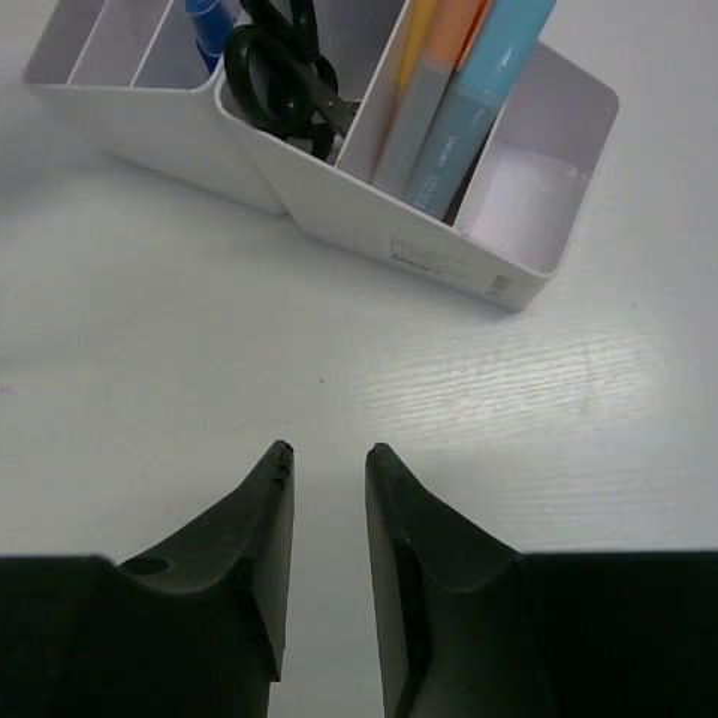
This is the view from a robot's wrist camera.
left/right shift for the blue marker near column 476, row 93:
5.9 cm right
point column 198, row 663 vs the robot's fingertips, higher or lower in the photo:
lower
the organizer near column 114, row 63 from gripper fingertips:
25.4 cm
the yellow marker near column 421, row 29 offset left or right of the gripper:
3.8 cm right
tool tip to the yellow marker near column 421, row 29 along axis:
17.6 cm
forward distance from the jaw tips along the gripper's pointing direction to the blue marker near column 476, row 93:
15.5 cm
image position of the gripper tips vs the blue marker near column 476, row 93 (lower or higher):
lower
